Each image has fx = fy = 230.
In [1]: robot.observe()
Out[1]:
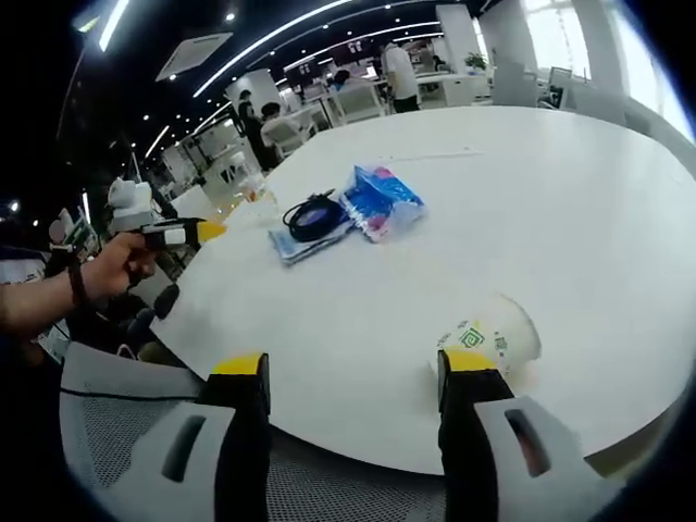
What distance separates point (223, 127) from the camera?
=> The z-distance from the camera to point (223, 127) is 171.2 inches.
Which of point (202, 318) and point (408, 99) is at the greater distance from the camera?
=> Out of point (202, 318) and point (408, 99), the one further from the camera is point (408, 99).
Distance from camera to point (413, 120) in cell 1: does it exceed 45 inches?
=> nope
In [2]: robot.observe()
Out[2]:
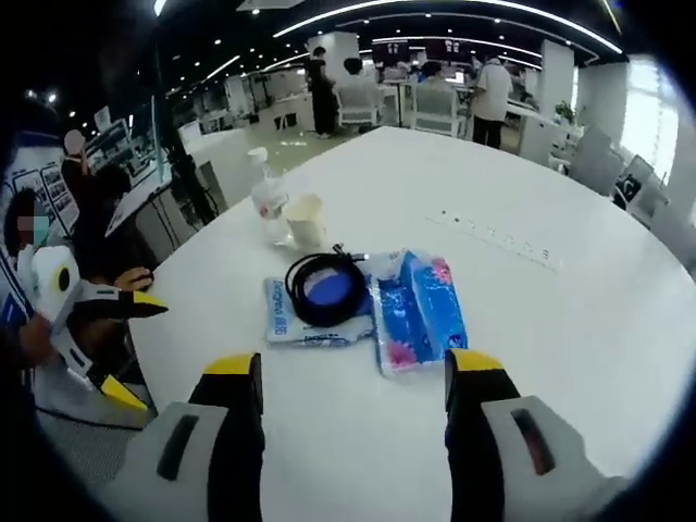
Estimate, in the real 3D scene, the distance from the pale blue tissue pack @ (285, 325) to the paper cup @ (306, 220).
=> From the pale blue tissue pack @ (285, 325) to the paper cup @ (306, 220) it is 5.8 inches.
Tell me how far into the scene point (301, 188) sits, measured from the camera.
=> The z-distance from the camera to point (301, 188) is 22.0 inches.
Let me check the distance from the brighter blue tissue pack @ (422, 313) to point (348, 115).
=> A string stretched from the brighter blue tissue pack @ (422, 313) to point (348, 115) would measure 108.2 inches.
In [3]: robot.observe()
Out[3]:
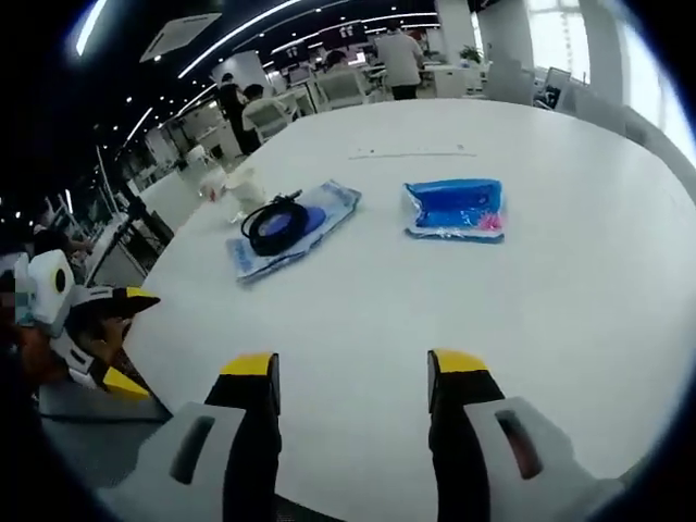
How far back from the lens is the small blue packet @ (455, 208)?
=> Looking through the camera, the small blue packet @ (455, 208) is about 10.8 inches away.
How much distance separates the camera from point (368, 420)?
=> Point (368, 420) sits 6.1 inches from the camera.
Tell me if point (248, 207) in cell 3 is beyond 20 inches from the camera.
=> nope
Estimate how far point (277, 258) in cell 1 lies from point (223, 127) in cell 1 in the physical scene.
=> Between point (223, 127) in cell 1 and point (277, 258) in cell 1, the distance is 232.8 inches.
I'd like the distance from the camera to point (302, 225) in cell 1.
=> The distance between the lens and point (302, 225) in cell 1 is 15.3 inches.
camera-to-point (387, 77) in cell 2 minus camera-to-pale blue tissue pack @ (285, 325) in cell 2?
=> The depth offset of point (387, 77) in cell 2 relative to the pale blue tissue pack @ (285, 325) in cell 2 is 93.3 inches.
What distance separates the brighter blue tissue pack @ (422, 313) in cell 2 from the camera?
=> The depth of the brighter blue tissue pack @ (422, 313) in cell 2 is 8.7 inches.
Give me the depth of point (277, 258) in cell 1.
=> From the lens, point (277, 258) in cell 1 is about 15.4 inches away.
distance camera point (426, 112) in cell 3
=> The camera depth at point (426, 112) in cell 3 is 24.8 inches.
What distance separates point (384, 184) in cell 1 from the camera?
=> The range from the camera to point (384, 184) in cell 1 is 13.9 inches.
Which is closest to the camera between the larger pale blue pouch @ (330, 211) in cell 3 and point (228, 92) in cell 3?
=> Comparing how far the larger pale blue pouch @ (330, 211) in cell 3 and point (228, 92) in cell 3 are from the camera, the nearer is the larger pale blue pouch @ (330, 211) in cell 3.
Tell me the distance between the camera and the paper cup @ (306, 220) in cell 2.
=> The paper cup @ (306, 220) in cell 2 has a depth from the camera of 12.4 inches.
